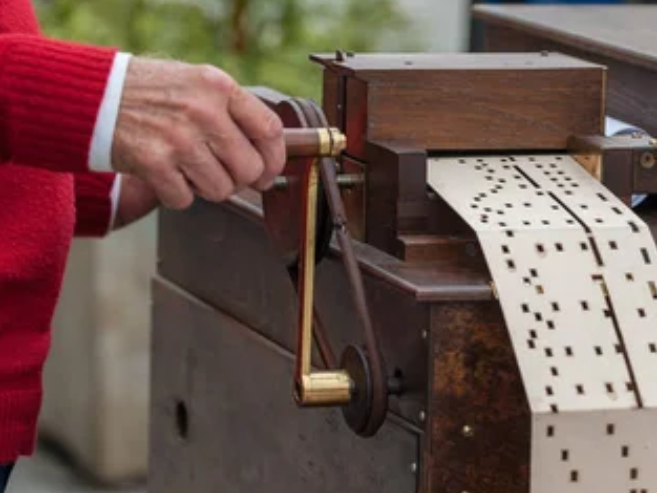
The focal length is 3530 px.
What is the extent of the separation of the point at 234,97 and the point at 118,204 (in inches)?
43.5

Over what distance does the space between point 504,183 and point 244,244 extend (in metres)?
0.68

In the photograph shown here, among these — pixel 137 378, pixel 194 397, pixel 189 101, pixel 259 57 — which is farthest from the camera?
pixel 259 57

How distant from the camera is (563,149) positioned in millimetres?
3963

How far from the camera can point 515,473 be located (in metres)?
3.66

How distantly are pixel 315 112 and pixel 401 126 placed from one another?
16 cm

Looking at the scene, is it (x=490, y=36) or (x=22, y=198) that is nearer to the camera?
(x=22, y=198)

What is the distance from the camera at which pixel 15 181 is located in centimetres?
379

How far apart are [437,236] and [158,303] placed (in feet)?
4.04

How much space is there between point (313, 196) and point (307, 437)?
22.5 inches

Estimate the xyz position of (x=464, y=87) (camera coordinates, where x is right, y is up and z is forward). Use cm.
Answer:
(15, 17, 385)

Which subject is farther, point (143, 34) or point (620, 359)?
point (143, 34)

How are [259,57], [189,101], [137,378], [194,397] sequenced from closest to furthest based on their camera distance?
[189,101], [194,397], [137,378], [259,57]

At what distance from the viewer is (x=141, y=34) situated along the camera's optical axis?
1001 centimetres

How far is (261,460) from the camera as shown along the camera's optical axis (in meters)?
4.35

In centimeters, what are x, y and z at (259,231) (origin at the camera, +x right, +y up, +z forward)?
(-8, 2, 429)

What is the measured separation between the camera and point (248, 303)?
438cm

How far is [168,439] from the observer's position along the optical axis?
4.89 m

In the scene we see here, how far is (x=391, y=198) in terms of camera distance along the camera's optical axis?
3774 mm

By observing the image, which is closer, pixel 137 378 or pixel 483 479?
pixel 483 479

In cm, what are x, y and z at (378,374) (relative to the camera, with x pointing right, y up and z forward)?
(5, -13, 358)

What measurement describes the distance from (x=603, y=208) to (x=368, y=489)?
1.38ft

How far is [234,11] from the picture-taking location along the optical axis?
1040 cm
